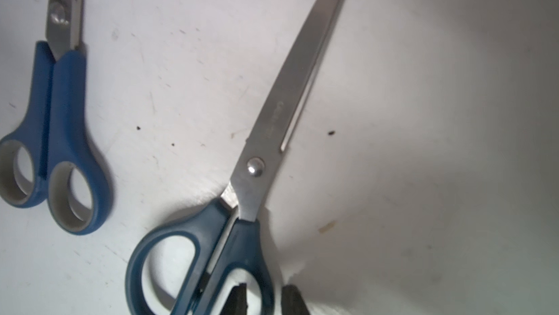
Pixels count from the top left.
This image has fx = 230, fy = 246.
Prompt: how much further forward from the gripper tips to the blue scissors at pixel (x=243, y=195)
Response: Something like 1.4 centimetres.

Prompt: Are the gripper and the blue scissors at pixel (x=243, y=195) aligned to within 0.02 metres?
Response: No

